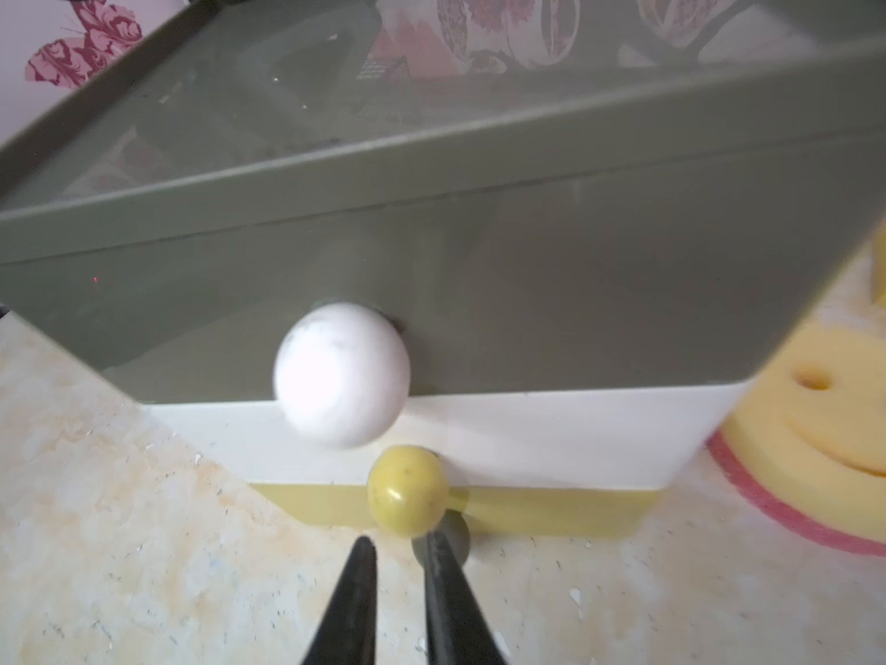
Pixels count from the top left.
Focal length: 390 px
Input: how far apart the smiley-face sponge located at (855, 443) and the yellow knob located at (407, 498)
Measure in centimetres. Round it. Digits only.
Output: 21
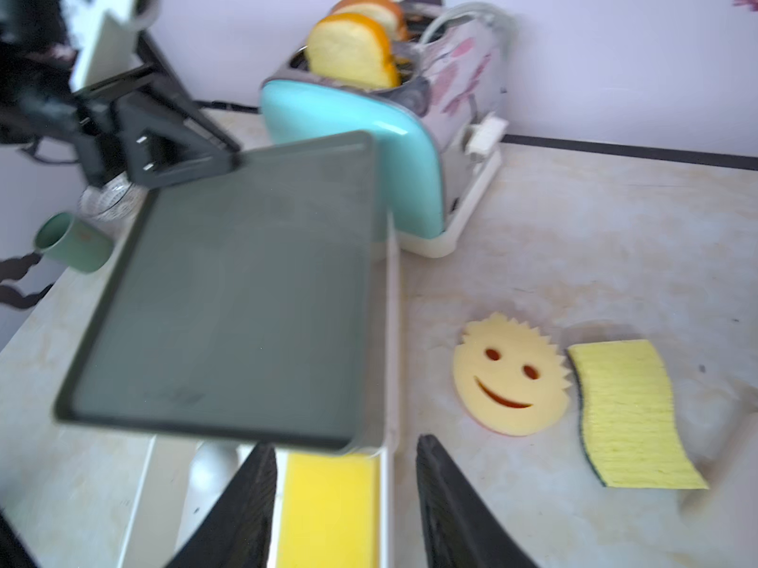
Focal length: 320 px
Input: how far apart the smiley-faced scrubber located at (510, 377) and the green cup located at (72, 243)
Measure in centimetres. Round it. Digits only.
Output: 68
